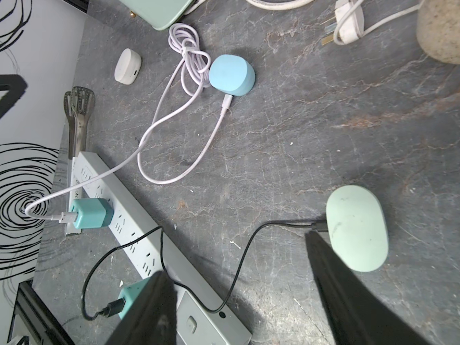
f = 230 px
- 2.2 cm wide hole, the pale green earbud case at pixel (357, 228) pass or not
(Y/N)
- N
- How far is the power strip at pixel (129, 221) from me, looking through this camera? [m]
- 0.323 m
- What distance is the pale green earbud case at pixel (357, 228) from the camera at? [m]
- 0.188 m
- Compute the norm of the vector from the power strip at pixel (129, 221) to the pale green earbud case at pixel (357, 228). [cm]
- 29.0 cm
